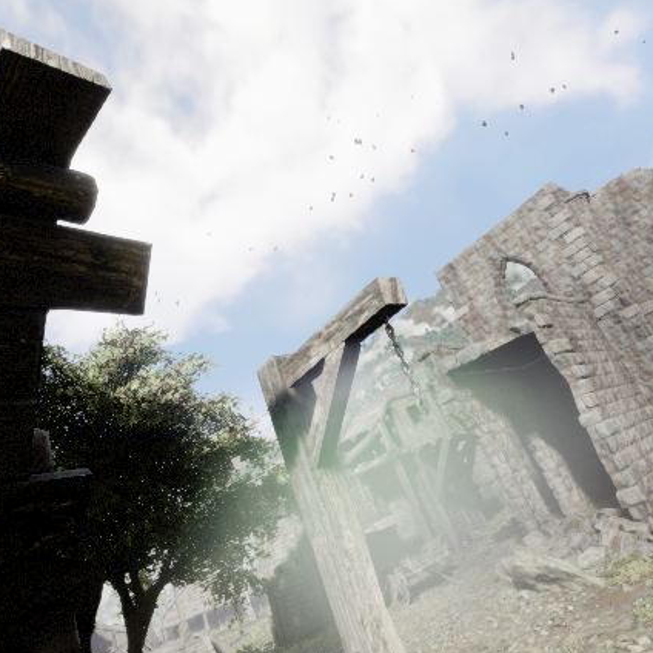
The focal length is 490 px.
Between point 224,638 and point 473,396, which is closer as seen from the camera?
point 473,396

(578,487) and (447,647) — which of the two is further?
(578,487)

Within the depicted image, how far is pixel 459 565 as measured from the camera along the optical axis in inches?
718

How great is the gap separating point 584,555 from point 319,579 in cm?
1432

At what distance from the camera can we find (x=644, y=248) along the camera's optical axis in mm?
17043

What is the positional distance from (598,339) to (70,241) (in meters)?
17.5

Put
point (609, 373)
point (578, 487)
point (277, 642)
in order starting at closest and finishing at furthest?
1. point (609, 373)
2. point (578, 487)
3. point (277, 642)

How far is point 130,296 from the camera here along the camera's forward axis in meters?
3.11

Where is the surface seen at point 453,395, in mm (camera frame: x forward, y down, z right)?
(15216, 2148, 3942)

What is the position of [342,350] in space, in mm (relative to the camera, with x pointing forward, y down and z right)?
(3280, 165, 109)

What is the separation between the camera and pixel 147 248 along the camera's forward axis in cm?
315

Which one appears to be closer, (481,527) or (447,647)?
(447,647)

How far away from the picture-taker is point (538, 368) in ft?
62.7

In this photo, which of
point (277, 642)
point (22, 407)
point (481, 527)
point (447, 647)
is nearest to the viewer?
point (22, 407)

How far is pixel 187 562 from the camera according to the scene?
12.6 m

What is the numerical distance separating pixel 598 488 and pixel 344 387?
702 inches

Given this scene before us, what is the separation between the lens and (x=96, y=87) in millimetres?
2418

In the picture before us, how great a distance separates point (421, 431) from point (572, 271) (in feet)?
37.3

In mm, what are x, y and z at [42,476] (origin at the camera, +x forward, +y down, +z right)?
(2931, 906, -1704)

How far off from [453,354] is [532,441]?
4.22 meters

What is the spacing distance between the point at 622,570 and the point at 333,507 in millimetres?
9011

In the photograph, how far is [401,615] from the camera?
1563cm

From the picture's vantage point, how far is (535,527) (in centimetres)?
1425
